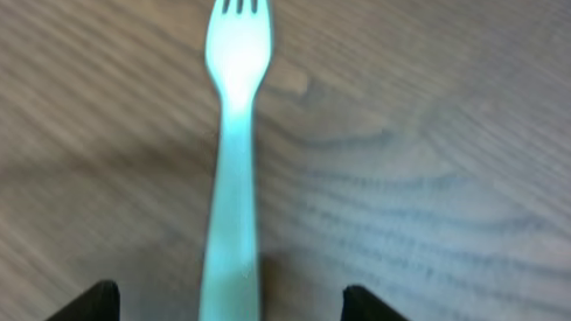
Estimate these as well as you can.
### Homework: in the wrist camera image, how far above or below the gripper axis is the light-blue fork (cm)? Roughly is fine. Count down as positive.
-5

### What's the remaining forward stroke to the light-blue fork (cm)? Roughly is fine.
10

